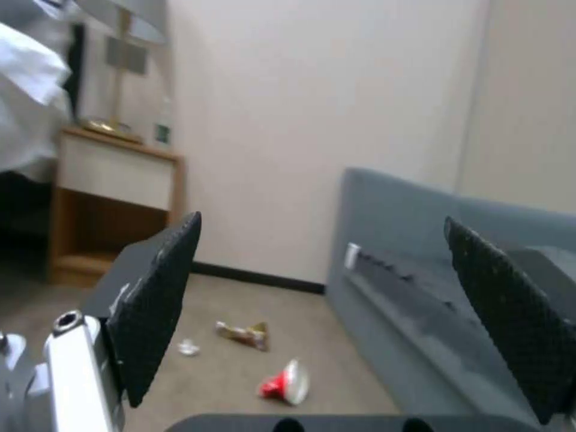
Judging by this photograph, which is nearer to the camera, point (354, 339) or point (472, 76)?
point (354, 339)

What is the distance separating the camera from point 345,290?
1.310 m

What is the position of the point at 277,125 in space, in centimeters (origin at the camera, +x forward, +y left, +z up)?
(139.1, 5.3, 34.0)

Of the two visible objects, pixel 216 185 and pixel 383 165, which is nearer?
pixel 216 185

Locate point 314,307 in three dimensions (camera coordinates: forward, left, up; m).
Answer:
(1.417, -0.123, -0.315)

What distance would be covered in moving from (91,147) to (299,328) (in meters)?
0.889

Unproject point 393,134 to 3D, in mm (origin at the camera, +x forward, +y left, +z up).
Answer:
(1553, -559, 345)

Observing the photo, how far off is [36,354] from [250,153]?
3.066ft

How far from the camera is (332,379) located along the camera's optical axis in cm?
94.0

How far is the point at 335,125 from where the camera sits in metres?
1.462

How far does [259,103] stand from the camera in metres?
1.357

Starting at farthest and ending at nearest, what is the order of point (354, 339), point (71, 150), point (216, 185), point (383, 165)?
point (383, 165)
point (216, 185)
point (354, 339)
point (71, 150)

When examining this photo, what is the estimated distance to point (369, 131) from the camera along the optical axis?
151.4cm

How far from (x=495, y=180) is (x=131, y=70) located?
5.818ft

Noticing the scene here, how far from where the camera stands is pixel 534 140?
1.322 meters

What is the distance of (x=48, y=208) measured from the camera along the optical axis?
1.134m

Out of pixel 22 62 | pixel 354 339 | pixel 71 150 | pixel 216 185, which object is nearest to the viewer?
pixel 22 62

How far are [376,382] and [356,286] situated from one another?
30.5 cm

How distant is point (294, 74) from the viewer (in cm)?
137.9

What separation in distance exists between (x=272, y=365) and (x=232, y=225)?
625mm

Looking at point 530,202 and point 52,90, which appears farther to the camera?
point 530,202

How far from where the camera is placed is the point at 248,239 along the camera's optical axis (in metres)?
1.446

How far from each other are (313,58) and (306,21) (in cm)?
12.6
